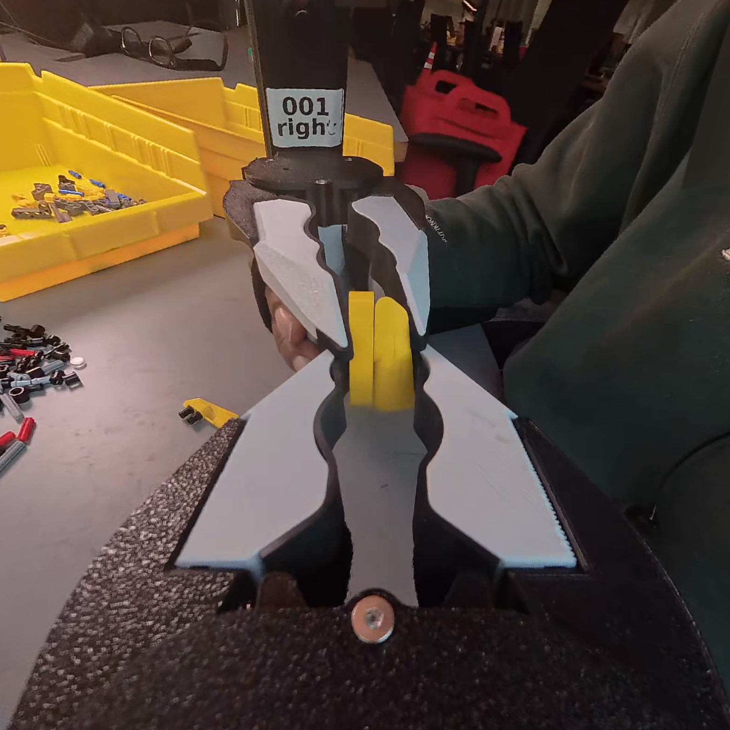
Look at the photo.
- What is the depth value of the point at (300, 33), in metres?
- About 0.176 m
- please estimate depth for the point at (30, 501)
Give it in metres.
- About 0.205 m
- Could you check if the point at (399, 512) is closer to the camera than 0.1 m? (yes/no)
- No
- which of the point at (10, 586) and the point at (40, 243) does the camera see from farther away
- The point at (40, 243)
- How far into the scene is the point at (571, 318), counting from the camera, in metres?
- About 0.243 m
